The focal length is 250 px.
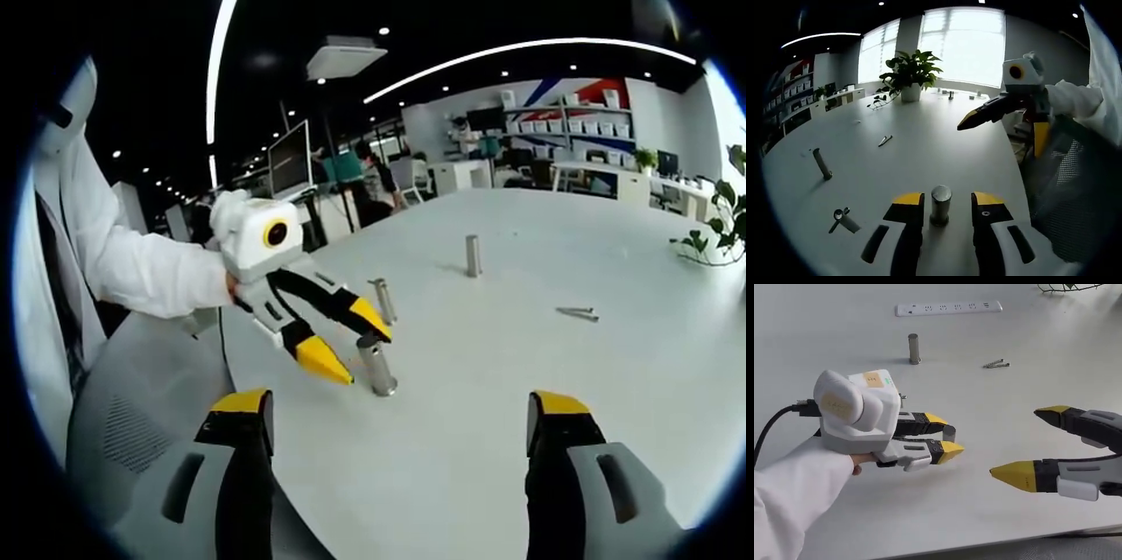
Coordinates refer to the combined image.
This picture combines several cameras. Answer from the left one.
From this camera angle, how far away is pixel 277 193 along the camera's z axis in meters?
0.932

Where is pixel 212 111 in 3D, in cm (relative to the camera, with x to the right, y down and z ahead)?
(-289.2, -290.3, 256.0)

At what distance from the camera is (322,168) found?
6.575 ft

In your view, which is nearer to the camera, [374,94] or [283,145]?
[283,145]

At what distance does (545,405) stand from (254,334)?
1.368ft

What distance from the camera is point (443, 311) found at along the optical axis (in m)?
0.323

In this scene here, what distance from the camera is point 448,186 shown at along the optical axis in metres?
3.280

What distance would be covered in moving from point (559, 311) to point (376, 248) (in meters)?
0.438

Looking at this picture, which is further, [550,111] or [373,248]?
[550,111]

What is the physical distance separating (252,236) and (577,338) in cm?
33.5

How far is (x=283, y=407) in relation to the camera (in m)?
0.230

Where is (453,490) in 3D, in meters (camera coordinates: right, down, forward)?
(0.047, 0.144, 0.128)

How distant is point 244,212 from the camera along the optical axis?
180mm

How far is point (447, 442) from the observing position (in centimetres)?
16.6

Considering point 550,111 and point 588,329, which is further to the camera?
point 550,111

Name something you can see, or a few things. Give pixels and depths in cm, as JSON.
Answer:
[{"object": "upright metal pin", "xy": [375, 365], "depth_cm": 20.6}]

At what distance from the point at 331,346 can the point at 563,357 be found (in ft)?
0.900

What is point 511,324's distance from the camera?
26.6 centimetres
